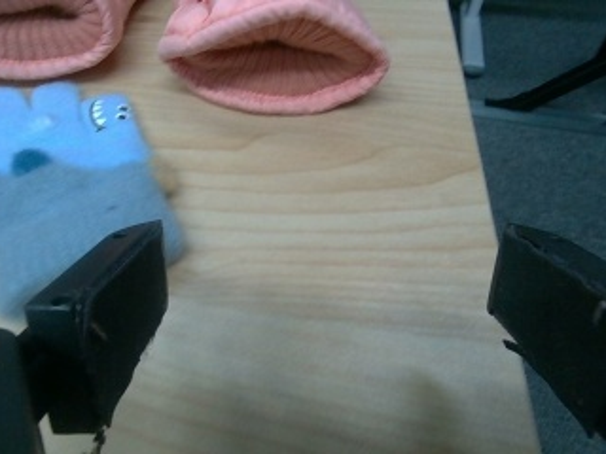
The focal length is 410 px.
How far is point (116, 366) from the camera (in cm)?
6.9
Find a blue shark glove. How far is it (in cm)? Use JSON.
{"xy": [33, 165], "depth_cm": 14.7}
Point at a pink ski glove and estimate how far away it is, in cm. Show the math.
Location: (269, 55)
Endpoints: (161, 56), (387, 56)
Size in the image = 387 - 161 = 226 px
True size ≈ 9.8 cm
Depth = focal length * true size / size in the image = 410 * 9.8 / 226 = 17.8 cm
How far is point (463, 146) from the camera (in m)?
0.18
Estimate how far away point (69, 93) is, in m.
0.19
